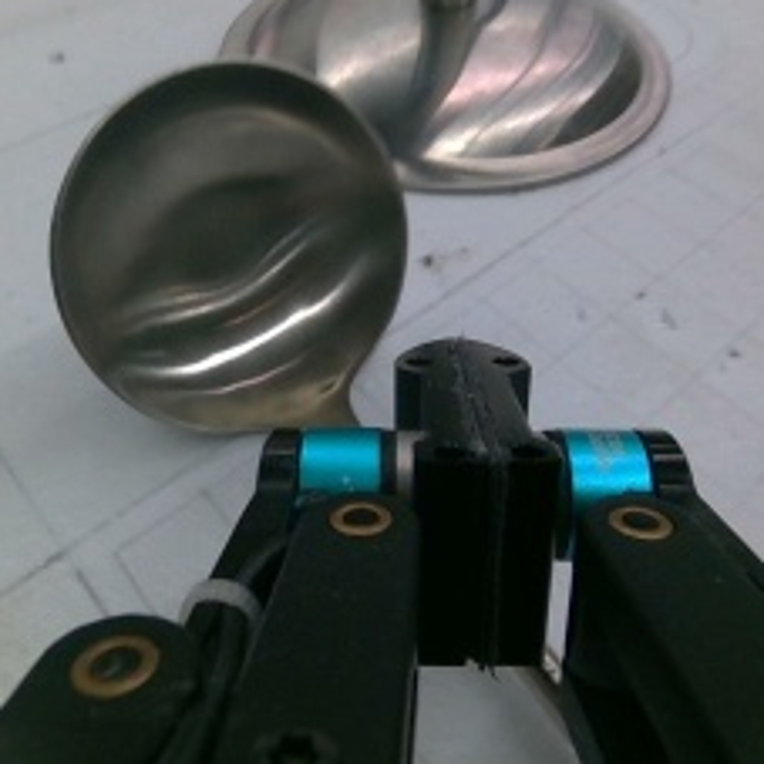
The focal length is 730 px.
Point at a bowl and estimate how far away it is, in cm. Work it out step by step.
Position in the image: (227, 267)
Edge pixels: (228, 65), (228, 432)
Apparent span = 432 - 65 = 367 px
Actual span ~ 6.8 cm
Distance from the camera = focal length * actual span / apparent span = 730 * 6.8 / 367 = 13.5 cm
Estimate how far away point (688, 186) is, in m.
0.206
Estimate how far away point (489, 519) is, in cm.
7.4
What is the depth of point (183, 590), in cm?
13.0
